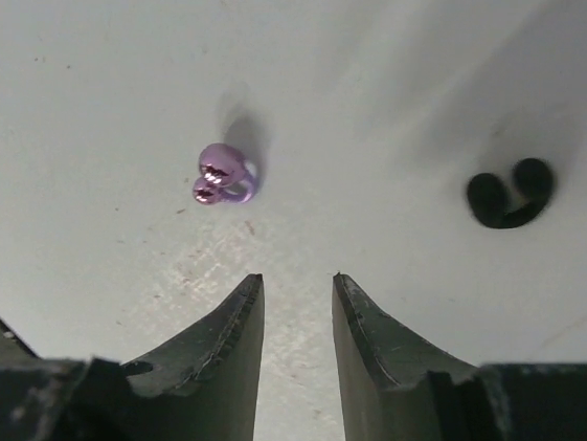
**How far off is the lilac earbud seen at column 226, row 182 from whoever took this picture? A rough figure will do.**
It's roughly 18 cm from the lens.

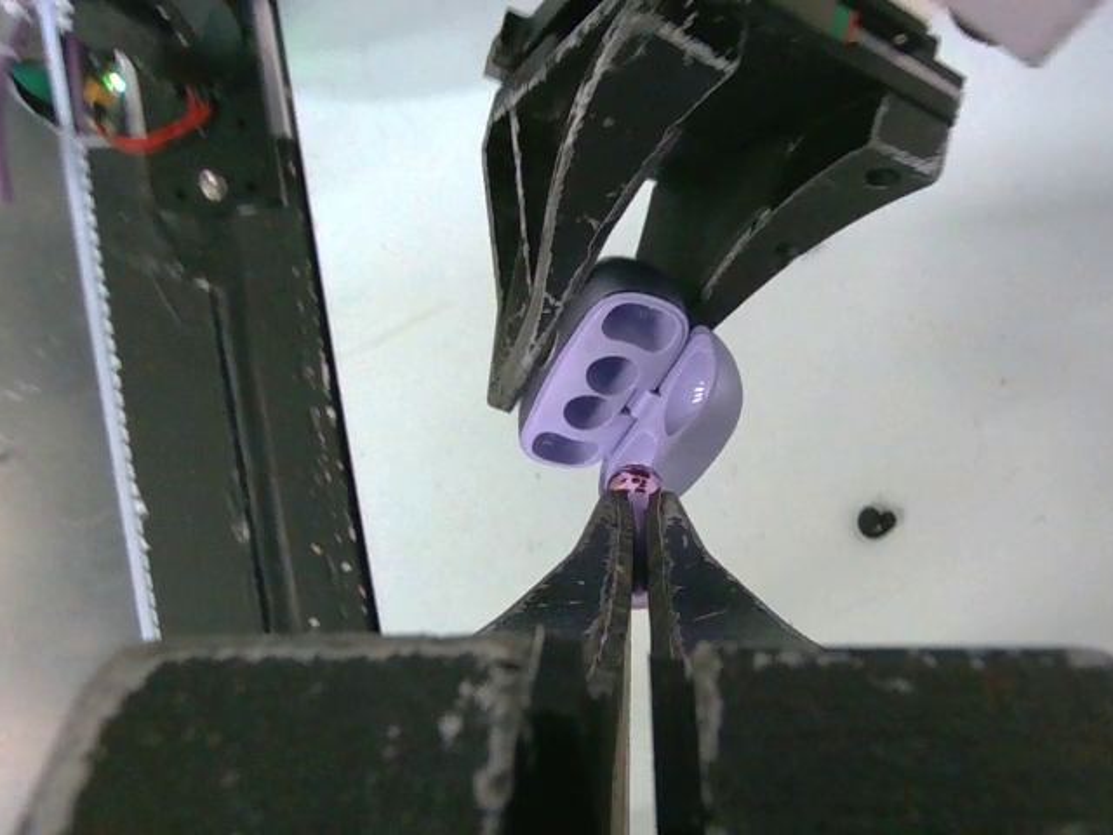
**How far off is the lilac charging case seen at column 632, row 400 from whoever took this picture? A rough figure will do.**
It's roughly 20 cm from the lens.

